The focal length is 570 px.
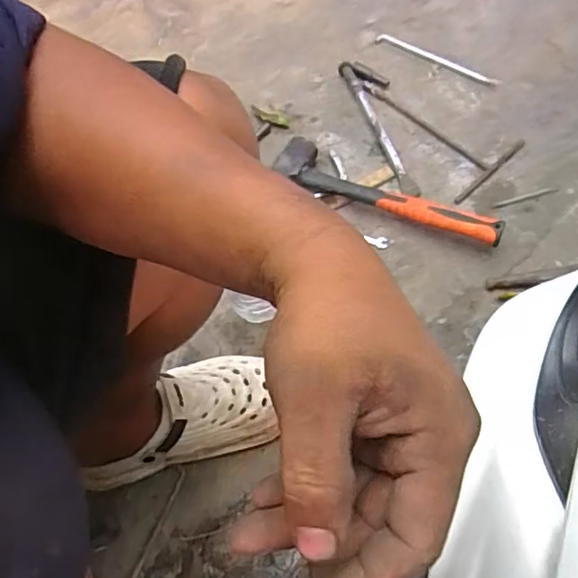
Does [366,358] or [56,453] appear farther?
[56,453]

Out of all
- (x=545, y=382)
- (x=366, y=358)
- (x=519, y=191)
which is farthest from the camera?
(x=519, y=191)

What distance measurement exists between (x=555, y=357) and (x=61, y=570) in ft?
1.320

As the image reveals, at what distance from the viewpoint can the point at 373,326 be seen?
214 mm

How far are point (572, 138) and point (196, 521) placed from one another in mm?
893

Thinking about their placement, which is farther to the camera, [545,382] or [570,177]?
[570,177]

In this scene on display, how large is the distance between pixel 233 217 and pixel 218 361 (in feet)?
1.744

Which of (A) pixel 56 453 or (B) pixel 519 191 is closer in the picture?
(A) pixel 56 453

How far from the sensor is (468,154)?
1001 millimetres

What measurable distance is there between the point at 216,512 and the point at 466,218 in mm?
557

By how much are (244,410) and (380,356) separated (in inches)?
21.50

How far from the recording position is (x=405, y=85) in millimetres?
1101

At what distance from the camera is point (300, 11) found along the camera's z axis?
122.5 cm

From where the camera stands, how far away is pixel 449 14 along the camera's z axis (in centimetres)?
119.1

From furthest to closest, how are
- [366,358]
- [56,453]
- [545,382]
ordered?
[545,382] → [56,453] → [366,358]

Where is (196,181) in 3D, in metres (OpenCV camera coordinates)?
(-0.041, -0.049, 0.277)

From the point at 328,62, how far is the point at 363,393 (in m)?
1.007

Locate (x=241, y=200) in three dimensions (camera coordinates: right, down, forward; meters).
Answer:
(-0.019, -0.039, 0.265)

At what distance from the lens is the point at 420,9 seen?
1203 millimetres

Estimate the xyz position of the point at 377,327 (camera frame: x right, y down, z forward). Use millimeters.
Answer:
(35, 15, 215)

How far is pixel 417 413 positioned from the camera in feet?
0.675

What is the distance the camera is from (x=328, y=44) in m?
1.139

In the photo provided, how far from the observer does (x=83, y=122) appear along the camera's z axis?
11.80 inches
